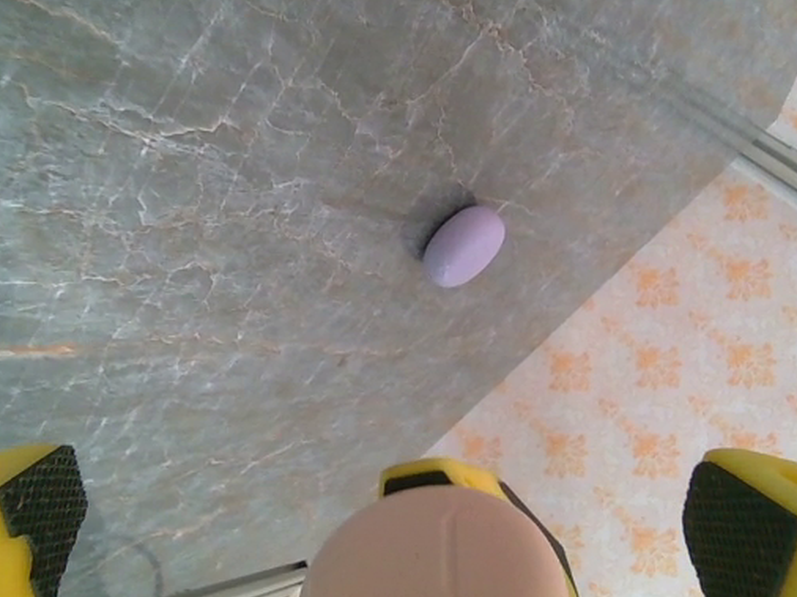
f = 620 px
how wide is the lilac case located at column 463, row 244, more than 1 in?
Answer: yes
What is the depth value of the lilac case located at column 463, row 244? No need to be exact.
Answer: 12 in
